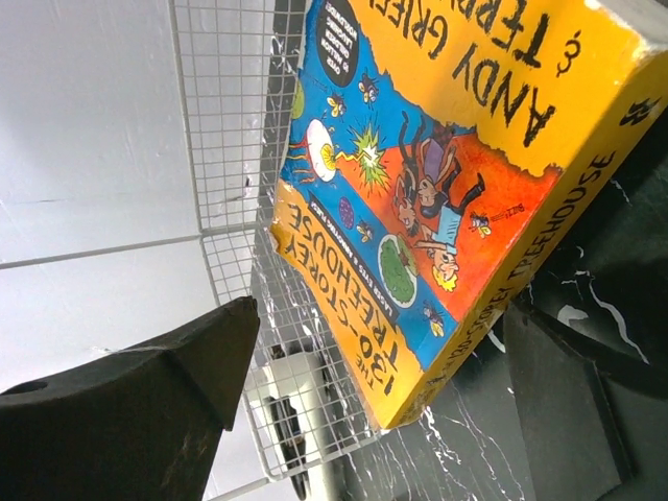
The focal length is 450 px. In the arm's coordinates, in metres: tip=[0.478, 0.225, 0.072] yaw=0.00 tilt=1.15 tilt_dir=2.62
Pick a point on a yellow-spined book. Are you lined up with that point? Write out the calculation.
Yellow-spined book: at (478, 106)
Where the gripper would land, going straight down: (417, 298)
Gap right in the picture ≈ 0.022 m
Gap up in the picture ≈ 0.064 m
Picture right, in the arm's axes = (cos(yaw), sin(yaw)) = (cos(0.00), sin(0.00)) = (1.000, 0.000)
Picture up, in the arm's axes = (-sin(yaw), cos(yaw)) = (0.000, 1.000)
Move = gap right × picture right + gap up × picture up = 0.022 × (1.000, 0.000) + 0.064 × (0.000, 1.000) = (0.022, 0.064) m
Target = tip + move = (0.478, 0.225) + (0.022, 0.064) = (0.500, 0.289) m
Length of the move = √(0.022² + 0.064²) = 0.068 m
Lined up (within 0.02 m)? 0.068 ≥ 0.02, so no
